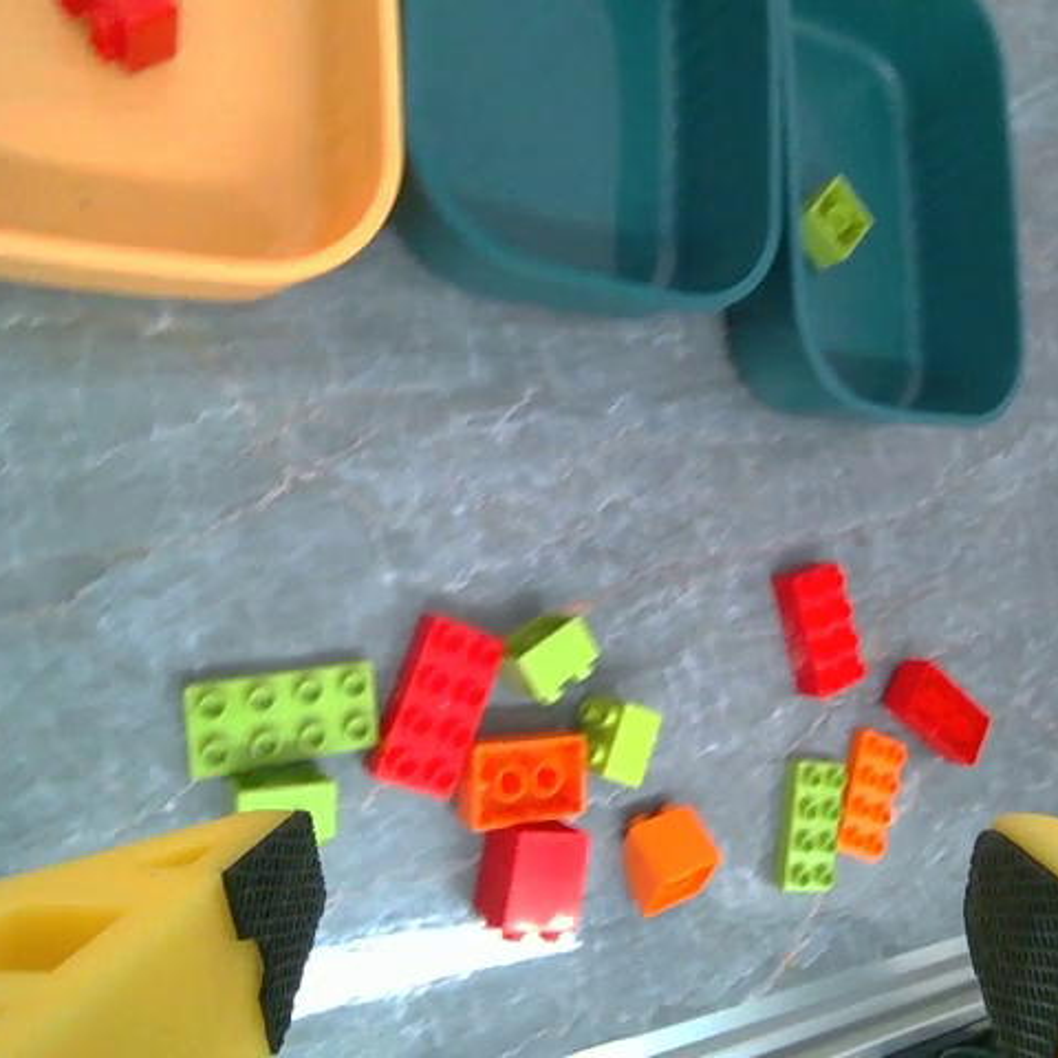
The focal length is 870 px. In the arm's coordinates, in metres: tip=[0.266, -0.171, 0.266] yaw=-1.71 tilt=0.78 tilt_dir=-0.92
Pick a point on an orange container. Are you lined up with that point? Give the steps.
Orange container: pixel (230, 170)
Going straight down, the gripper lands at: (243, 680)
Offset right in the image ~ -0.008 m
Offset up in the image ~ 0.184 m
Image right, in the arm's axes = (cos(yaw), sin(yaw)) = (cos(-1.71), sin(-1.71)) = (-0.139, -0.990)
Image up, in the arm's axes = (-sin(yaw), cos(yaw)) = (0.990, -0.139)
Move = offset right * image right + offset up * image up = -0.008 * (-0.139, -0.990) + 0.184 * (0.990, -0.139) = (0.183, -0.018) m
Goal = tip + move = (0.266, -0.171) + (0.183, -0.018) = (0.449, -0.189) m
Distance to move = sqrt(0.183**2 + (-0.018)**2) = 0.184 m
Lined up (within 0.02 m)? 0.184 >= 0.02, so no
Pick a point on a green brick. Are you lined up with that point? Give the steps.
Green brick: pixel (278, 717)
Going straight down, the gripper lands at: (243, 680)
Offset right in the image ~ 0.012 m
Offset up in the image ~ -0.013 m
Image right, in the arm's axes = (cos(yaw), sin(yaw)) = (cos(-1.71), sin(-1.71)) = (-0.139, -0.990)
Image up, in the arm's axes = (-sin(yaw), cos(yaw)) = (0.990, -0.139)
Move = offset right * image right + offset up * image up = 0.012 * (-0.139, -0.990) + (-0.013) * (0.990, -0.139) = (-0.015, -0.010) m
Goal = tip + move = (0.266, -0.171) + (-0.015, -0.010) = (0.251, -0.181) m
Distance to move = sqrt((-0.015)**2 + (-0.010)**2) = 0.018 m
Lined up (within 0.02 m)? 0.018 < 0.02, so yes
